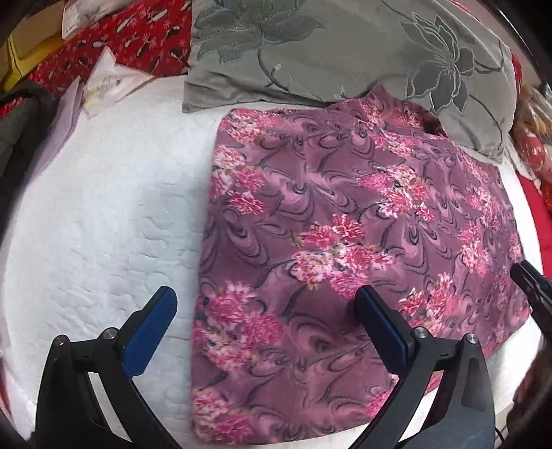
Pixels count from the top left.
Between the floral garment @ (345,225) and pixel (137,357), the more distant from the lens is the floral garment @ (345,225).
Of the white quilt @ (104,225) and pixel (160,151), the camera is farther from pixel (160,151).
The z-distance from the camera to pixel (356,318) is 116 mm.
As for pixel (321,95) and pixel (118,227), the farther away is pixel (321,95).
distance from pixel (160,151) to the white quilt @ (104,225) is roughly 97 mm
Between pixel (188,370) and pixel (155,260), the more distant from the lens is pixel (155,260).
